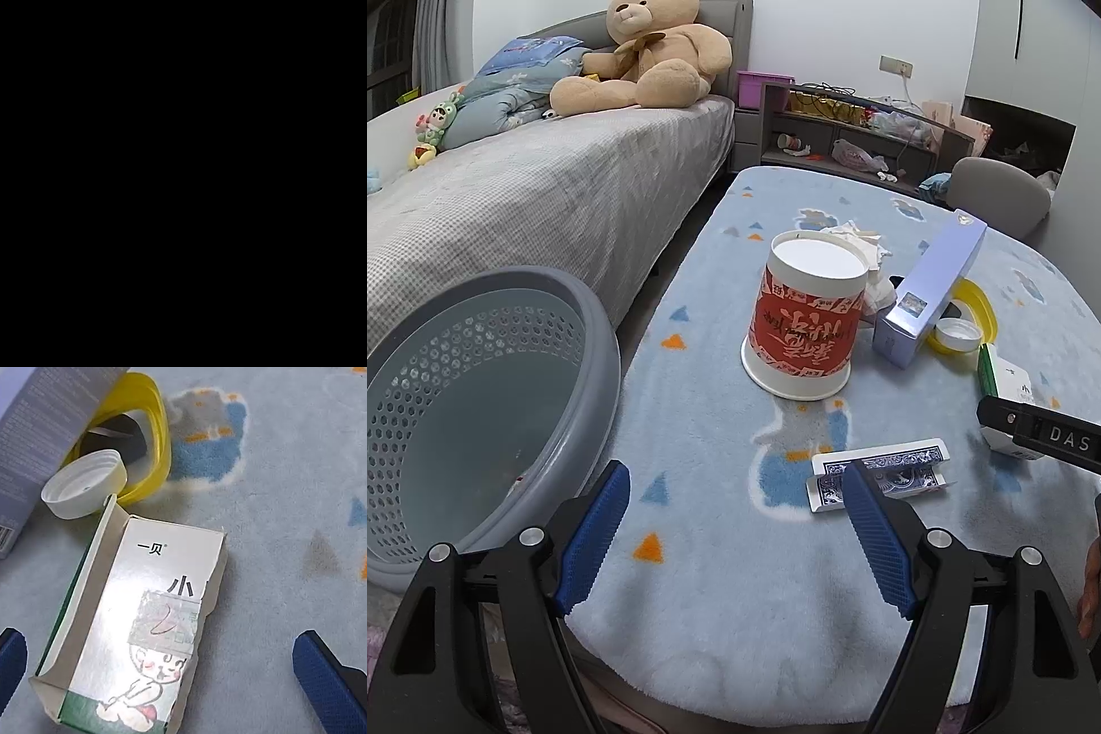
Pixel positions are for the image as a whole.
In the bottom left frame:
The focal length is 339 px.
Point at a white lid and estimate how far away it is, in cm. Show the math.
Location: (82, 484)
Endpoints: (45, 503), (125, 468)
Size in pixels = sqrt((125 - 45)^2 + (503 - 468)^2) = 87 px
True size: about 3.8 cm
Distance from the camera = focal length * true size / size in pixels = 339 * 3.8 / 87 = 14.8 cm
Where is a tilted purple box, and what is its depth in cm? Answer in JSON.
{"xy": [45, 412], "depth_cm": 13.6}
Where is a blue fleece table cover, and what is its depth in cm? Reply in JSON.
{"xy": [352, 444], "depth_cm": 16.5}
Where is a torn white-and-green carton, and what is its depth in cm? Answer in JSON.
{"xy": [143, 626], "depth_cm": 10.6}
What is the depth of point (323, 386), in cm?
19.5
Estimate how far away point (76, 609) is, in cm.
11.1
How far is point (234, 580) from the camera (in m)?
0.14
